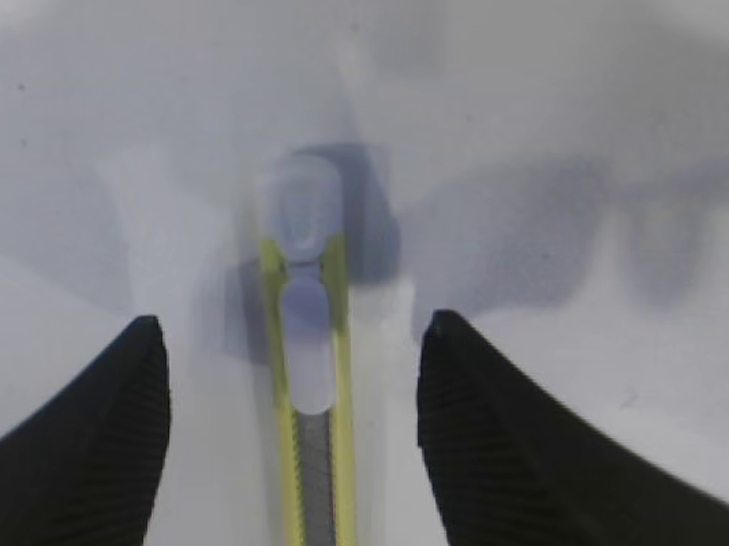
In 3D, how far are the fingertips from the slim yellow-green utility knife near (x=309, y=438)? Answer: 1.0 in
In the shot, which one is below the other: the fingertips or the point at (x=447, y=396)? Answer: the point at (x=447, y=396)
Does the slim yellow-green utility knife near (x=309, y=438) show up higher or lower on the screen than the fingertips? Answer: lower
